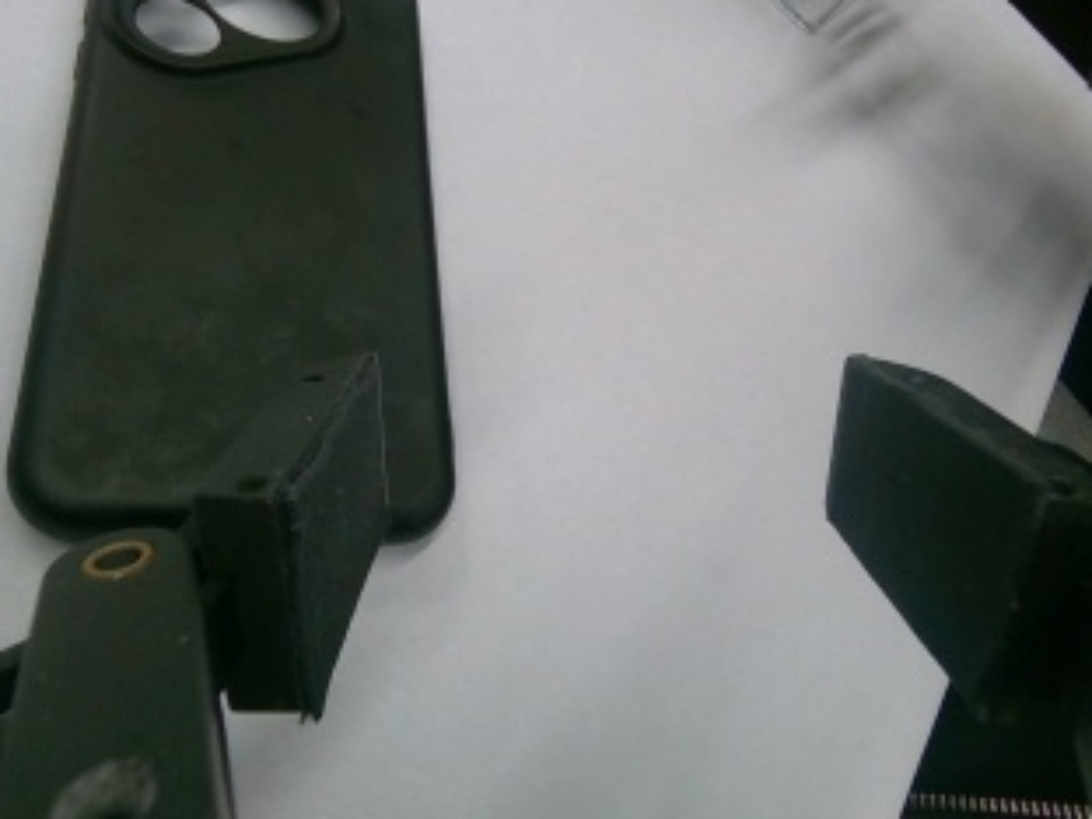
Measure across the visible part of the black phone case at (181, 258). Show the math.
Actual size ≈ 7.5 cm
Edges: (47, 258), (432, 258)
Size in the image = 432 - 47 = 385 px
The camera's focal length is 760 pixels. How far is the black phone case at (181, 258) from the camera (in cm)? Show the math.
Depth = focal length · actual size / size in the image = 760 · 7.5 / 385 = 14.8 cm
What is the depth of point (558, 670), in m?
0.158
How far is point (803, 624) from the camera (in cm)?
19.3
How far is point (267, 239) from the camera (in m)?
0.158
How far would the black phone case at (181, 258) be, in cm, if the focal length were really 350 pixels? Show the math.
Depth = focal length · actual size / size in the image = 350 · 7.5 / 385 = 6.8 cm
